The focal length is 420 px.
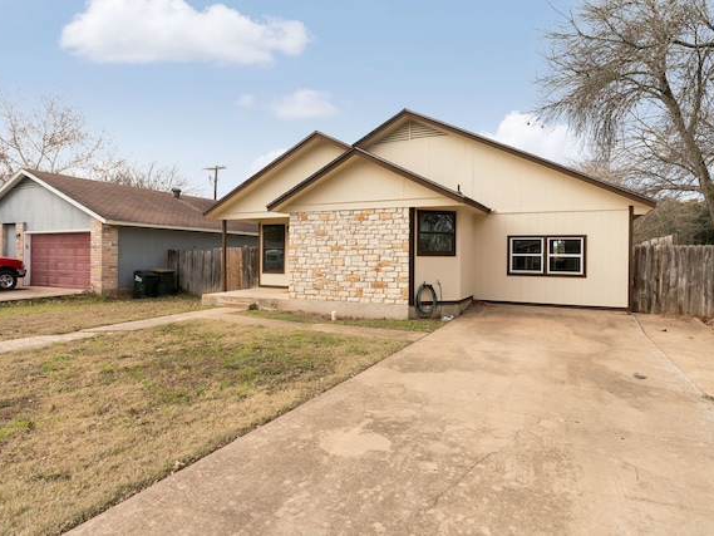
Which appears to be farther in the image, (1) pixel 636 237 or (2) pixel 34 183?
(1) pixel 636 237

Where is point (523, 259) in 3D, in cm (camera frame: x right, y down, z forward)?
(481, -25, 1241)

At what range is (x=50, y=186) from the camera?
1562 cm

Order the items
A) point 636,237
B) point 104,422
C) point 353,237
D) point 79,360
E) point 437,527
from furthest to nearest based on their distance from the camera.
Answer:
point 636,237
point 353,237
point 79,360
point 104,422
point 437,527

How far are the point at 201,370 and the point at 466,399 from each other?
3.56 metres

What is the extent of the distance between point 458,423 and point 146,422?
302 centimetres

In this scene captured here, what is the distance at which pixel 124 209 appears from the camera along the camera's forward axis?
53.7ft

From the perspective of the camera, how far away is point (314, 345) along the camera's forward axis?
24.4 feet

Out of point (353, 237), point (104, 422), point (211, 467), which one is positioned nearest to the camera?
point (211, 467)

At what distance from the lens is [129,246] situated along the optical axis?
52.4 feet

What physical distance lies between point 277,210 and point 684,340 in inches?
383

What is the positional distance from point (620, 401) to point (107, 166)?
38.2 m

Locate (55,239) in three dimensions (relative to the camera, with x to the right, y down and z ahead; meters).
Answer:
(-12.04, -1.15, 16.56)

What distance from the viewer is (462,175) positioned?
1306 centimetres

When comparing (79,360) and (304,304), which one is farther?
(304,304)

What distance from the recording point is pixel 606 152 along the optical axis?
1433 centimetres

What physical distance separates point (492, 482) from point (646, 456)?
1.49 metres

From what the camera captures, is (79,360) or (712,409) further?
(79,360)

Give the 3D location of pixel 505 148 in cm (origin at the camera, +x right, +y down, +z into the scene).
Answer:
(422, -341, 1226)

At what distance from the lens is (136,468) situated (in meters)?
3.12

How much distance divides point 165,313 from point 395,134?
9.12 metres

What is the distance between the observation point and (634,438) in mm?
3888

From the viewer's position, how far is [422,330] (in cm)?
907
